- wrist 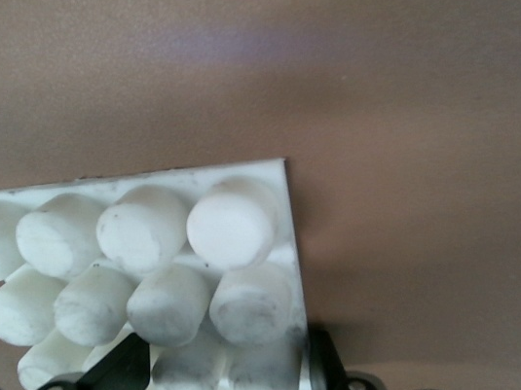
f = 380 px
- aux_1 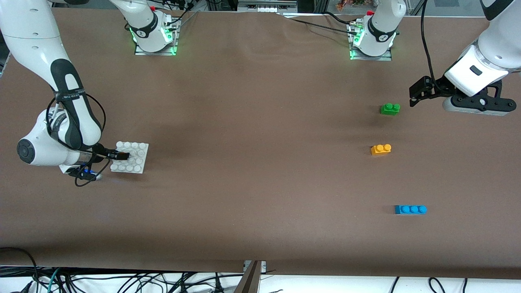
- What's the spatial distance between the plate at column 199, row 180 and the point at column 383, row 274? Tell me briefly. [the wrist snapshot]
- ~7.3 centimeters
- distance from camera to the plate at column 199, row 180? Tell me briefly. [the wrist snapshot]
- Close to 12.5 centimeters.
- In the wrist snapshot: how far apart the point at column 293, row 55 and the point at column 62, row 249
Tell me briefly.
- Close to 9.6 centimeters.
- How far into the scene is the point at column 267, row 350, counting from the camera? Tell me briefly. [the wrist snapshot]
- Around 13.5 centimeters.
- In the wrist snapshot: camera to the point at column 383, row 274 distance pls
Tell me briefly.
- Depth: 13.5 centimeters.
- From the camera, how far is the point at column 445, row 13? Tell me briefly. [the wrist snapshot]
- About 10.1 centimeters from the camera.
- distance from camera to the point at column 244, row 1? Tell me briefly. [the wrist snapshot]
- Somewhere near 10.8 centimeters.
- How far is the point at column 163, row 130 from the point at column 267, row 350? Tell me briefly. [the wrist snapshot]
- 8.6 centimeters
